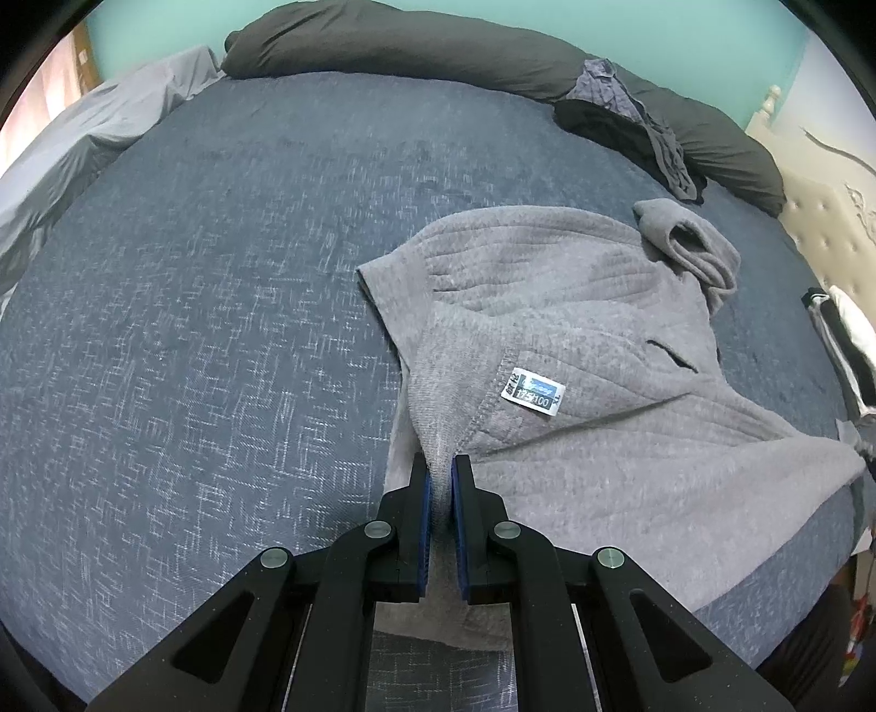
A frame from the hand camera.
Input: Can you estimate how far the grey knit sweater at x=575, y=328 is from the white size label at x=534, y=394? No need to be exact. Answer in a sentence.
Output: Going straight from the white size label to the grey knit sweater covers 5 centimeters.
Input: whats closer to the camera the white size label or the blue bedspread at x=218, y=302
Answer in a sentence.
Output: Of the white size label and the blue bedspread, nearest the camera position is the white size label.
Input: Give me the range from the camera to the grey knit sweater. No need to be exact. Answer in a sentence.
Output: In camera coordinates, the grey knit sweater has a depth of 17 centimeters.
